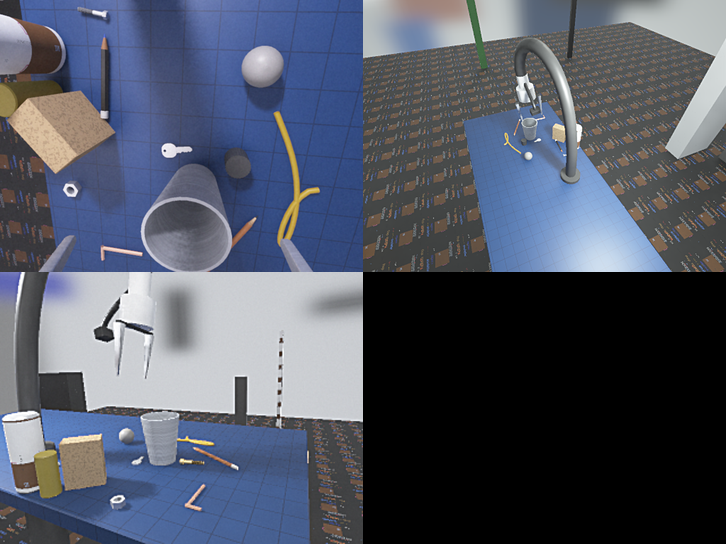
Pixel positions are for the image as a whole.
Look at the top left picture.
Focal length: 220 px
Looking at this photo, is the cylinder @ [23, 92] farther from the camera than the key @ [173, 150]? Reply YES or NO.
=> NO
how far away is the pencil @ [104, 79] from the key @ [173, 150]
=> approx. 11.7 cm
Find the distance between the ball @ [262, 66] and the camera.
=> approx. 20.6 cm
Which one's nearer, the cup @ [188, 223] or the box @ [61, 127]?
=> the box
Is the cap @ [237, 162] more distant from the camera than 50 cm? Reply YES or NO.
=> NO
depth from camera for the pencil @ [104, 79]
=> approx. 26.2 cm
